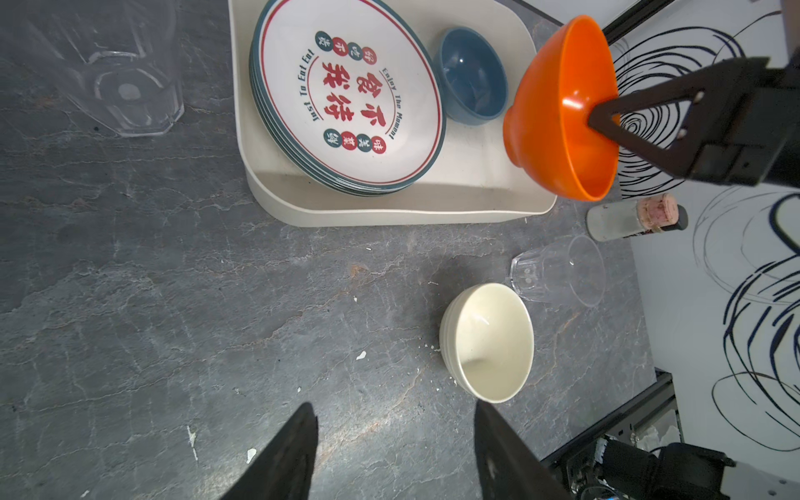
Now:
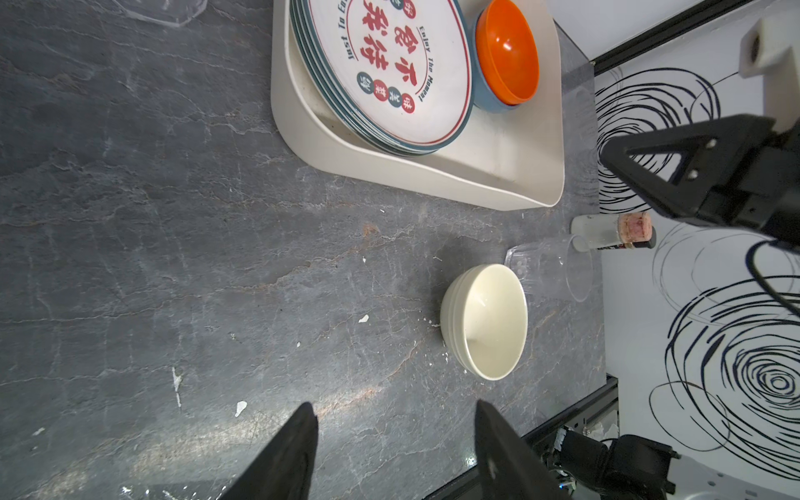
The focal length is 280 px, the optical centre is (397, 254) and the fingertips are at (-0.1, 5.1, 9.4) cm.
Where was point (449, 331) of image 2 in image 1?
[447, 357]
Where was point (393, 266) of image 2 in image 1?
[386, 299]
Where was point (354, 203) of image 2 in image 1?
[339, 248]
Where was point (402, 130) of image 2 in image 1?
[373, 173]
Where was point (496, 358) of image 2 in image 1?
[501, 378]
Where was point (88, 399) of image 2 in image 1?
[120, 462]
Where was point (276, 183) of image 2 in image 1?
[263, 245]
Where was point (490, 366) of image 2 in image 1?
[492, 388]
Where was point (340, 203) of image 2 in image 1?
[325, 250]
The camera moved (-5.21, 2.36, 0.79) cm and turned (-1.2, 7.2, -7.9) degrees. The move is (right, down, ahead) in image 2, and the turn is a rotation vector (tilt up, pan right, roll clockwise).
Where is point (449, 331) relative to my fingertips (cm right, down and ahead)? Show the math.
In image 1: (447, 357)
Lens distortion: small
Without the rotation = (447, 357) rotated by (1.2, -7.2, 7.9) degrees = (397, 353)
Shift in x = 397 - 449 = -52 px
Pixels from centre = 397 - 397 = 0 px
Depth = (focal length · move right - pixels from centre · move ahead) / shift = (280 · (-5.21) - 0 · 0.79) / (-52) = (-1458.8 - 0) / (-52) = -1458.8 / (-52) = 28.1 cm
Right of the camera ≈ 5.2 cm
Down from the camera ≈ 7.2 cm
Offset = (right, down, depth) - fingertips = (5.2, 7.2, 28.1) - (-0.1, 5.1, 9.4) = (5.3, 2.1, 18.7) cm
Between the fingers? no
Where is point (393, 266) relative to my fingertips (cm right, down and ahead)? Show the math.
In image 1: (386, 299)
Lens distortion: small
Without the rotation = (386, 299) rotated by (1.2, -7.2, 7.9) degrees = (345, 289)
Shift in x = 345 - 393 = -48 px
Pixels from centre = 345 - 397 = -52 px
Depth = (focal length · move right - pixels from centre · move ahead) / shift = (280 · (-5.21) - (-52) · 0.79) / (-48) = (-1458.8 - (-41.08)) / (-48) = -1417.72 / (-48) = 29.5 cm
Right of the camera ≈ -0.3 cm
Down from the camera ≈ 1.1 cm
Offset = (right, down, depth) - fingertips = (-0.3, 1.1, 29.5) - (-0.1, 5.1, 9.4) = (-0.2, -4.0, 20.1) cm
Between the fingers? no
